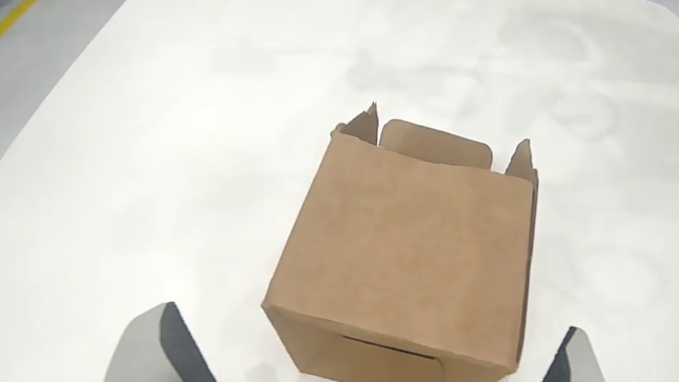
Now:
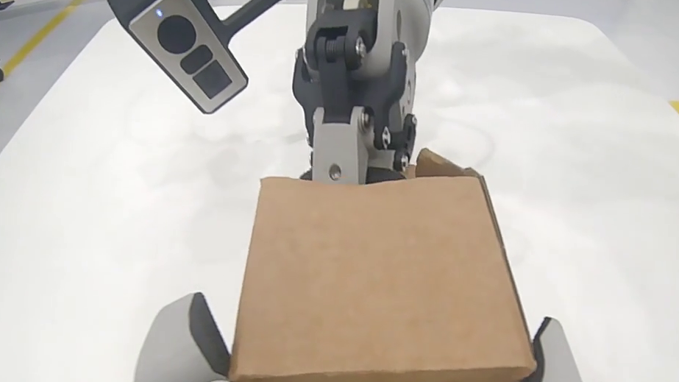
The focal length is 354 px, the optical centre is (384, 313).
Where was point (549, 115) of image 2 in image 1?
[610, 99]
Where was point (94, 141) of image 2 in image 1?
[169, 57]
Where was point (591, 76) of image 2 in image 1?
[660, 66]
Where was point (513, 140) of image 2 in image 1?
[570, 118]
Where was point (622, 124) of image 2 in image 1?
out of view
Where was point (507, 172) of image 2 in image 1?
[559, 149]
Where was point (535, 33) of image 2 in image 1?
[612, 11]
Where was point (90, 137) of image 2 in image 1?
[166, 52]
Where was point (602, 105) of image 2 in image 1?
[664, 97]
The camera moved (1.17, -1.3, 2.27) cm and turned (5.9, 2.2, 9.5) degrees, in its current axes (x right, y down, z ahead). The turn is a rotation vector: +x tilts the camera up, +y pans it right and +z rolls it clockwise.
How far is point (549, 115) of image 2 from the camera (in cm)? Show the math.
Match in image 1: (610, 99)
Lens distortion: too large to triangulate
Depth ≈ 30.2 cm
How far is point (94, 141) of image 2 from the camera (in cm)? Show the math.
Match in image 1: (169, 57)
Lens distortion: too large to triangulate
Depth ≈ 26.3 cm
